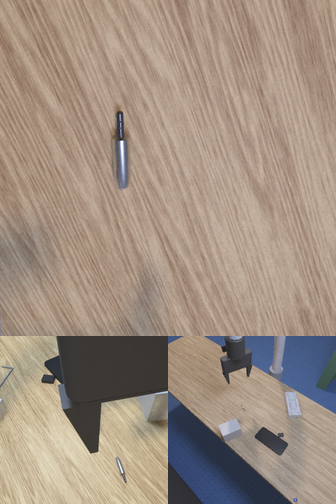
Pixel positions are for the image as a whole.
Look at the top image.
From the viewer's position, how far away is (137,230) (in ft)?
1.064

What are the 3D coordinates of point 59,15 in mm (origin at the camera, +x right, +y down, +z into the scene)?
(-51, -71, 264)

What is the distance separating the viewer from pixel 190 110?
291mm

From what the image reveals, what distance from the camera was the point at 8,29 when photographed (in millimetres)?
266

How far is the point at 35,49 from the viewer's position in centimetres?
27.1

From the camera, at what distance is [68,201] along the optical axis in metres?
0.313

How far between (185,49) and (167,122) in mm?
39

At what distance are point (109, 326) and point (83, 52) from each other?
0.178 meters

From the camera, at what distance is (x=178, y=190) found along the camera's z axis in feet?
1.027

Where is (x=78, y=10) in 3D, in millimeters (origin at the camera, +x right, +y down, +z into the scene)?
(-42, -73, 264)

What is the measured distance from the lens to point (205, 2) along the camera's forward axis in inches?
10.44

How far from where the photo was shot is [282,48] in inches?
10.93

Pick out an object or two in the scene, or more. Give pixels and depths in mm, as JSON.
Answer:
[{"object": "plug", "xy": [122, 154], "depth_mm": 291}]
